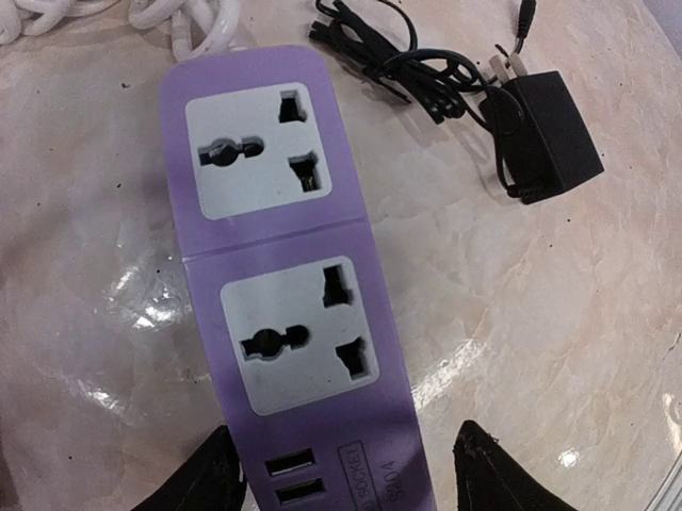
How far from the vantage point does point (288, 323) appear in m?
0.088

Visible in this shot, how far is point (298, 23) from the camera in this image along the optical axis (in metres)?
0.131

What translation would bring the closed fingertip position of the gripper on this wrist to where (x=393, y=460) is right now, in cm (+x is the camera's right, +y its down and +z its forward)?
(1.3, 0.4, -0.5)

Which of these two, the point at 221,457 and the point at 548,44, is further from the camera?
the point at 548,44

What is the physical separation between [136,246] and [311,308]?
0.211 feet

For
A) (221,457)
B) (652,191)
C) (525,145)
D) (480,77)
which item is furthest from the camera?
(652,191)

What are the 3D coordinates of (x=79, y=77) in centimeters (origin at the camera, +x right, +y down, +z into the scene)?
(-10.1, -6.9, 10.8)

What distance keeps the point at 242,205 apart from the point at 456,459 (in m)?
0.089

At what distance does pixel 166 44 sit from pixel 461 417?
0.183m

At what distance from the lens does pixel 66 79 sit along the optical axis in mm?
107

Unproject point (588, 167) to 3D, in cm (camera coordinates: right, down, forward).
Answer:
(10.0, -3.6, 12.8)

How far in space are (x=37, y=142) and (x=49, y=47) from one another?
45 millimetres

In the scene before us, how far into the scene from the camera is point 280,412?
0.085 m

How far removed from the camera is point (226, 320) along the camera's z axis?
0.084 m

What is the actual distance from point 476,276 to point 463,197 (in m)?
0.031

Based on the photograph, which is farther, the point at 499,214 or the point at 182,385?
the point at 499,214

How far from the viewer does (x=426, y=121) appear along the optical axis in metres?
0.140

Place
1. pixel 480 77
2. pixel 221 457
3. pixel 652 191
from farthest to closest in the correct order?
pixel 652 191 > pixel 480 77 > pixel 221 457

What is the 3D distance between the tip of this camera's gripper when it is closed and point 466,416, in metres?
0.061

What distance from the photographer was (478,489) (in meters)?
0.076

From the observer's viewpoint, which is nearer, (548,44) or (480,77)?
(480,77)

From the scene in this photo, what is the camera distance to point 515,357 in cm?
13.9

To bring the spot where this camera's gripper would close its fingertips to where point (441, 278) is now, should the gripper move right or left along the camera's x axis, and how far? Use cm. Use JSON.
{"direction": "right", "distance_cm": 3.5}

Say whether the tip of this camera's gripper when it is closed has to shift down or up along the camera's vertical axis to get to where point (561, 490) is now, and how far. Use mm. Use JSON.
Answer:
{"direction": "down", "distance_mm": 67}

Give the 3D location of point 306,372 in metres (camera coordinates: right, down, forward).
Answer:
(-0.009, 0.028, 0.087)

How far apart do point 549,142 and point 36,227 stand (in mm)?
189

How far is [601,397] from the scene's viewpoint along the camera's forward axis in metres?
0.151
